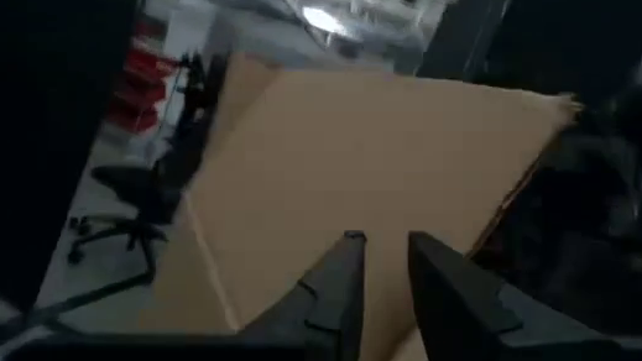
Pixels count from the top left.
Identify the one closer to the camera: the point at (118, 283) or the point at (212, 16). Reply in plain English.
For the point at (118, 283) versus the point at (212, 16), closer to the camera is the point at (118, 283).

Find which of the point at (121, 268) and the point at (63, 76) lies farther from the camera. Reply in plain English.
Depth comparison of the point at (121, 268) and the point at (63, 76): the farther is the point at (121, 268).

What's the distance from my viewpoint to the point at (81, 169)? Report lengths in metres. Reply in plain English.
The camera sees the point at (81, 169) at a depth of 1.36m.

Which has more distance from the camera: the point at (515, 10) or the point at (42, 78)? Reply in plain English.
Checking the point at (42, 78) against the point at (515, 10), the farther from the camera turns out to be the point at (42, 78).

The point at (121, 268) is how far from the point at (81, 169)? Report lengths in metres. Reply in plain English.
The distance from the point at (81, 169) to the point at (121, 268) is 0.91m.

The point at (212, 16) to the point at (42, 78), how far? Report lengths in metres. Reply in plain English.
The point at (212, 16) and the point at (42, 78) sit about 3.05m from each other.

